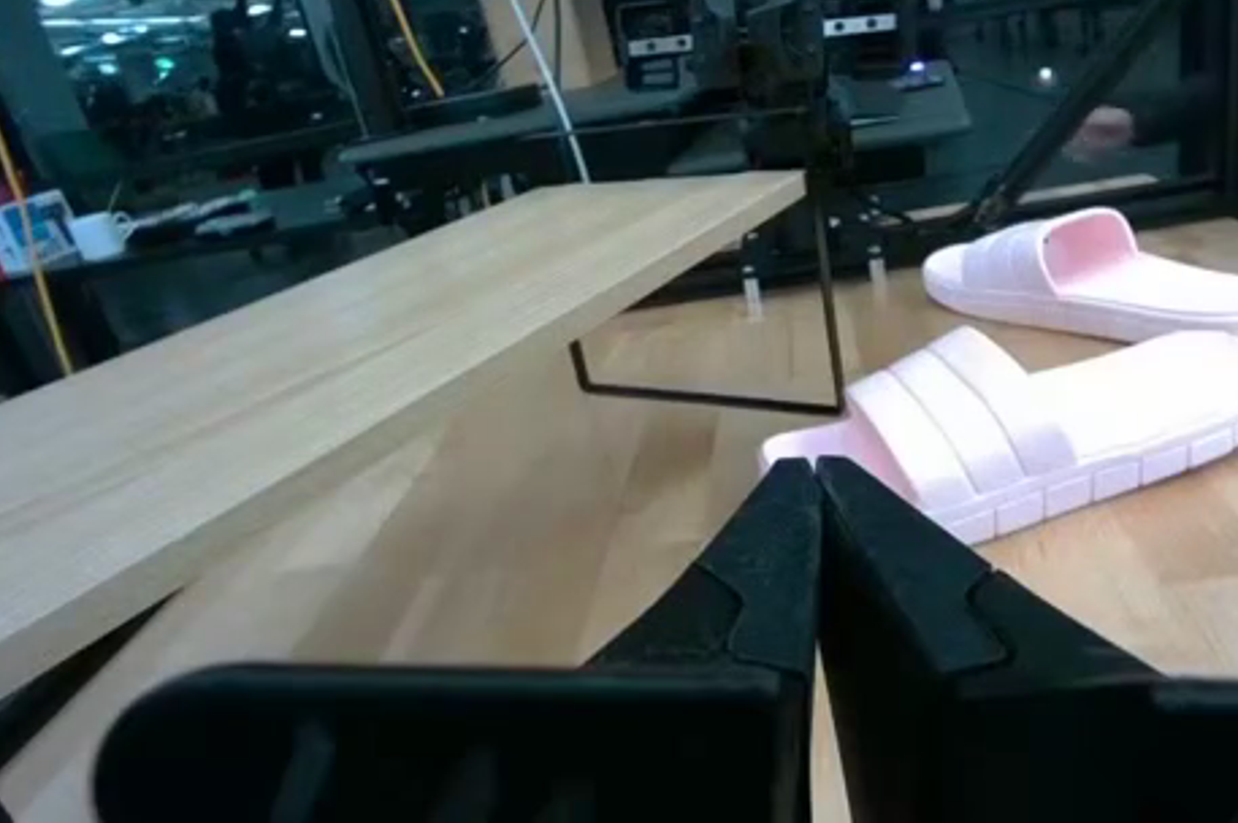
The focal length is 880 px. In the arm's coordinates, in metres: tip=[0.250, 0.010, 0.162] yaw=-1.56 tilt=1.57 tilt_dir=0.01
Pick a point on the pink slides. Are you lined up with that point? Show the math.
Pink slides: at (1068, 412)
Going straight down, the gripper lands: below the picture
Offset right in the picture ≈ 0.120 m
Offset up in the picture ≈ 0.268 m
Picture right, in the arm's axes = (cos(yaw), sin(yaw)) = (cos(-1.56), sin(-1.56)) = (0.011, -1.000)
Picture up, in the arm's axes = (-sin(yaw), cos(yaw)) = (1.000, 0.011)
Move = offset right * picture right + offset up * picture up = 0.120 * (0.011, -1.000) + 0.268 * (1.000, 0.011) = (0.269, -0.117) m
Goal = tip + move = (0.250, 0.010) + (0.269, -0.117) = (0.519, -0.107) m
Length of the move = sqrt(0.269^2 + (-0.117)^2) = 0.293 m
Lined up (within 0.02 m)? 0.293 >= 0.02, so no
